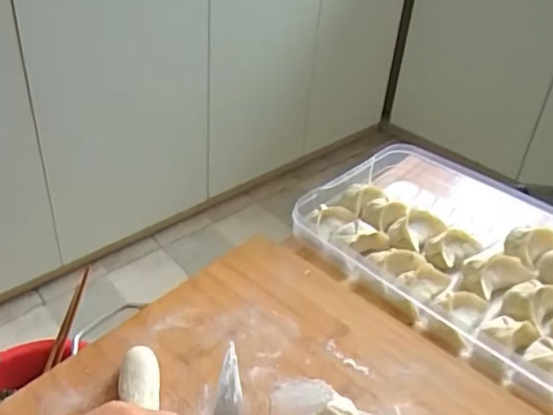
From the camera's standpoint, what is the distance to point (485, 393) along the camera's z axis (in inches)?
17.23

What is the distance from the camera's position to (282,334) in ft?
1.497

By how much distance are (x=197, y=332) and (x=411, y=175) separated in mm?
357

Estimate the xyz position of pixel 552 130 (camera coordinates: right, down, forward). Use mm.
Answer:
(705, -206, 1583)

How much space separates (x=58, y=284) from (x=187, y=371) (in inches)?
34.88

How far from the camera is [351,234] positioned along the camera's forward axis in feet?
1.796

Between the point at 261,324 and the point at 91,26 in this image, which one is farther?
the point at 91,26

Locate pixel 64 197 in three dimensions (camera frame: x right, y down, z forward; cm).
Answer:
(-70.7, -3.3, 178.1)

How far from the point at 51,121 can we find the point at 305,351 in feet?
4.141

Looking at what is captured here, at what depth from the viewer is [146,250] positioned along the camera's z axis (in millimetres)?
1346

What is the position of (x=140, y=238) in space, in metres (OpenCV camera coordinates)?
(-0.338, 0.076, 1.357)

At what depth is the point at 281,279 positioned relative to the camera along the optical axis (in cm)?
50.8

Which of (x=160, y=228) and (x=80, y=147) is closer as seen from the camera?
(x=160, y=228)

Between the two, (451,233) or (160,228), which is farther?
(160,228)

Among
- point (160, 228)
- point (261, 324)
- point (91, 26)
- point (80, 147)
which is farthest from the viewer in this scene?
point (80, 147)

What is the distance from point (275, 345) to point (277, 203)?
44.99 inches

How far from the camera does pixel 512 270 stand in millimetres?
538

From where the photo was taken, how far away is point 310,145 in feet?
5.902

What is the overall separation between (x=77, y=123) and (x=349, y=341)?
1322mm

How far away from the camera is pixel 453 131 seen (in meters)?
1.636

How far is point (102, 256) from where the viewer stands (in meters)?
1.301

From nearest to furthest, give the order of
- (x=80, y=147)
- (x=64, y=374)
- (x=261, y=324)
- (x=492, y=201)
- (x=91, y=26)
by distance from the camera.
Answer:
1. (x=64, y=374)
2. (x=261, y=324)
3. (x=492, y=201)
4. (x=91, y=26)
5. (x=80, y=147)
